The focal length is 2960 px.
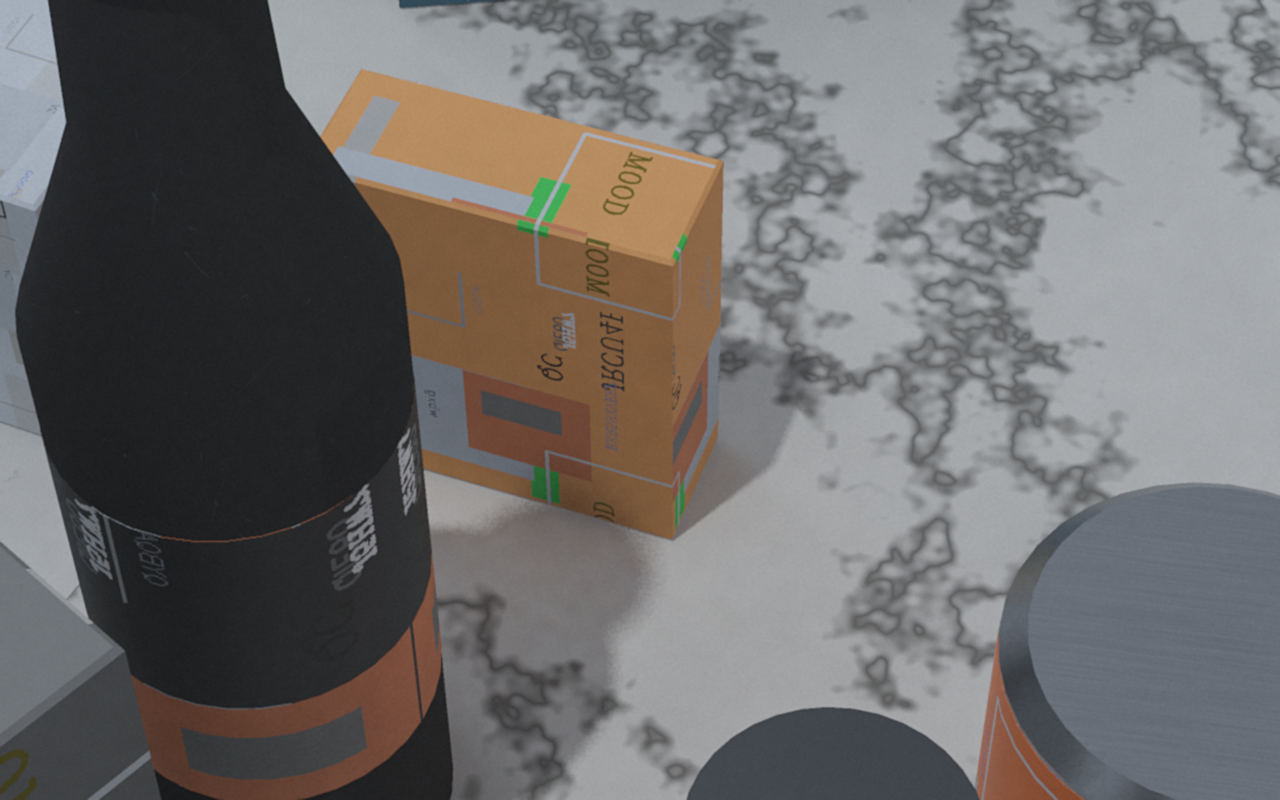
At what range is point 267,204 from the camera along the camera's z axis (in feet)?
1.394

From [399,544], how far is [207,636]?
0.113ft

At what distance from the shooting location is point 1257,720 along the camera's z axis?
42.6cm

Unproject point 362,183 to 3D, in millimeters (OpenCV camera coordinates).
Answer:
(-52, -40, 551)

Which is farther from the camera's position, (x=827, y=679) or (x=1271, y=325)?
(x=1271, y=325)

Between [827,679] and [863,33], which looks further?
[863,33]

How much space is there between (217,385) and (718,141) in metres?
0.258

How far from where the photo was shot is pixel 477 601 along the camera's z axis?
1.939 ft

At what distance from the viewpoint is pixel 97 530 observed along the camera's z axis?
0.466 m

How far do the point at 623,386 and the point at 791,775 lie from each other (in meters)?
0.279

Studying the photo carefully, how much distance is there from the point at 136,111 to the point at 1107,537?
0.516ft

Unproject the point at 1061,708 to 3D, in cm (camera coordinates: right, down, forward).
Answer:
(6.1, 4.4, 42.8)

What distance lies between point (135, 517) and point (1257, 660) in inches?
6.71

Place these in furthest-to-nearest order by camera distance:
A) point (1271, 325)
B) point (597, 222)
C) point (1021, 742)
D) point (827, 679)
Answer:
point (1271, 325)
point (827, 679)
point (597, 222)
point (1021, 742)

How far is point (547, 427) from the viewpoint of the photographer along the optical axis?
23.08 inches

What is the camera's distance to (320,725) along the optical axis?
500 mm

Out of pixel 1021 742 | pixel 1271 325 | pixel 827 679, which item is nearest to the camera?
pixel 1021 742

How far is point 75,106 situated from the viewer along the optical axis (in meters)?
0.413

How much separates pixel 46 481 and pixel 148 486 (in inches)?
6.68

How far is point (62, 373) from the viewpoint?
0.441m

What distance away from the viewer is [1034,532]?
1.972 feet

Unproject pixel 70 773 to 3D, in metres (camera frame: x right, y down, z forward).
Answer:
(-0.062, 0.041, 0.324)

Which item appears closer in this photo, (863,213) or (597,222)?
(597,222)
